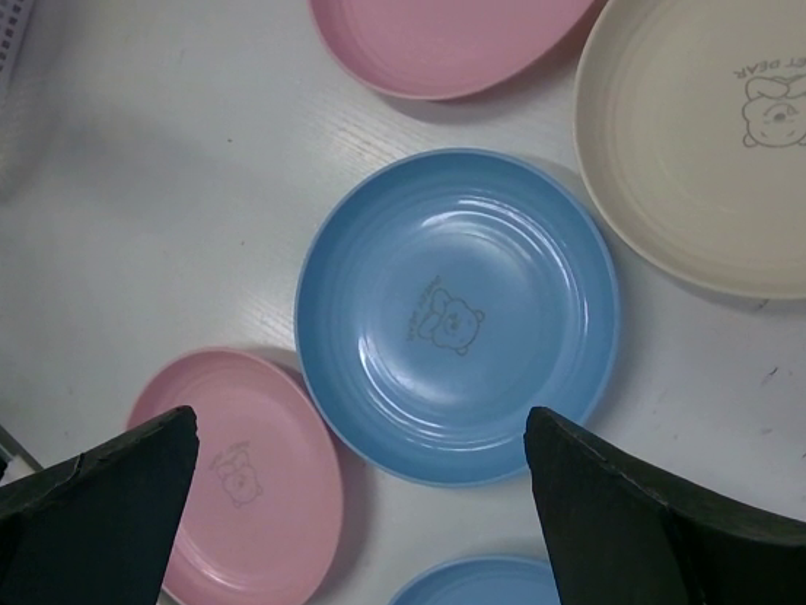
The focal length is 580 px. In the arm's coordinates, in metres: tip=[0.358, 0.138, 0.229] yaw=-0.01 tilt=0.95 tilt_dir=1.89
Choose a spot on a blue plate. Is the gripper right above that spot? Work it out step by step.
Blue plate: at (459, 302)
Going straight down, the gripper lands at: (520, 381)
Offset right in the picture ~ -0.036 m
Offset up in the picture ~ 0.048 m
Picture right, in the arm's axes = (cos(yaw), sin(yaw)) = (cos(-0.01), sin(-0.01)) = (1.000, -0.010)
Picture up, in the arm's axes = (-sin(yaw), cos(yaw)) = (0.010, 1.000)
Move = offset right * picture right + offset up * picture up = -0.036 * (1.000, -0.010) + 0.048 * (0.010, 1.000) = (-0.036, 0.048) m
Target = tip + move = (0.358, 0.138) + (-0.036, 0.048) = (0.322, 0.186) m
Length of the move = sqrt((-0.036)**2 + 0.048**2) = 0.060 m
Lined up (within 0.02 m)? 0.060 >= 0.02, so no
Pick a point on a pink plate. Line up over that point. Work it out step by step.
Pink plate: at (258, 532)
Going straight down, the gripper lands at: (520, 381)
Offset right in the picture ~ -0.191 m
Offset up in the picture ~ -0.116 m
Picture right, in the arm's axes = (cos(yaw), sin(yaw)) = (cos(-0.01), sin(-0.01)) = (1.000, -0.010)
Picture up, in the arm's axes = (-sin(yaw), cos(yaw)) = (0.010, 1.000)
Move = offset right * picture right + offset up * picture up = -0.191 * (1.000, -0.010) + (-0.116) * (0.010, 1.000) = (-0.192, -0.114) m
Target = tip + move = (0.358, 0.138) + (-0.192, -0.114) = (0.166, 0.024) m
Length of the move = sqrt((-0.192)**2 + (-0.114)**2) = 0.223 m
Lined up to begin with (within 0.02 m)? 0.223 >= 0.02, so no
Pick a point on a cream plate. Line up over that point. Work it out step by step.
Cream plate: at (706, 105)
Going straight down, the gripper lands at: (520, 381)
Offset right in the picture ~ 0.098 m
Offset up in the picture ~ 0.146 m
Picture right, in the arm's axes = (cos(yaw), sin(yaw)) = (cos(-0.01), sin(-0.01)) = (1.000, -0.010)
Picture up, in the arm's axes = (-sin(yaw), cos(yaw)) = (0.010, 1.000)
Move = offset right * picture right + offset up * picture up = 0.098 * (1.000, -0.010) + 0.146 * (0.010, 1.000) = (0.099, 0.145) m
Target = tip + move = (0.358, 0.138) + (0.099, 0.145) = (0.457, 0.283) m
Length of the move = sqrt(0.099**2 + 0.145**2) = 0.176 m
Lined up to begin with (within 0.02 m)? 0.176 >= 0.02, so no
